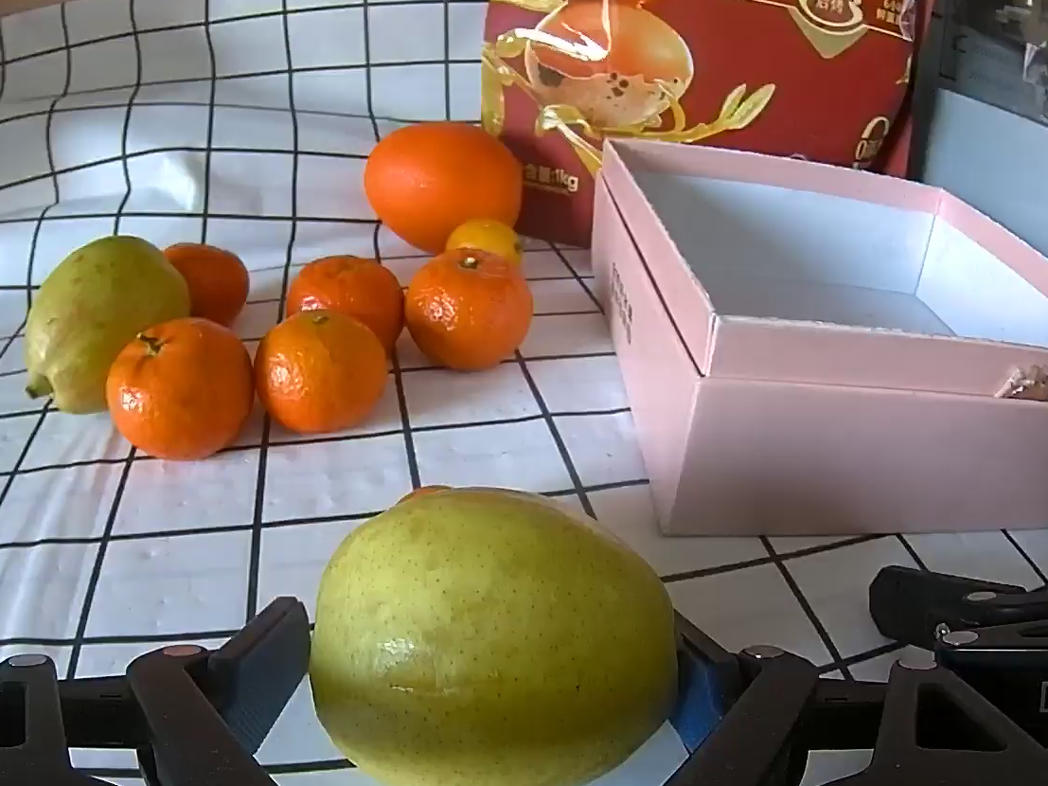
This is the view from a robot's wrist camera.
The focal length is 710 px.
**Question:** With y measured upward from the image's bottom edge, is the y of the green-yellow fruit at (494, 658) greater than the y of the larger orange at (436, 175)?
**Answer:** No.

**Question:** If the image were flipped left-to-right, on which side of the larger orange at (436, 175) would the small orange fruit at (179, 384) be, left or right?
**Answer:** Right.

**Question:** If the picture were rotated 90 degrees to the right, would the small orange fruit at (179, 384) sit below or above the larger orange at (436, 175)?
**Answer:** Above.

**Question:** If the pink box at (821, 333) were pushed directly toward the centre of the photo, which way would it move in the image, right or left?
**Answer:** Left.

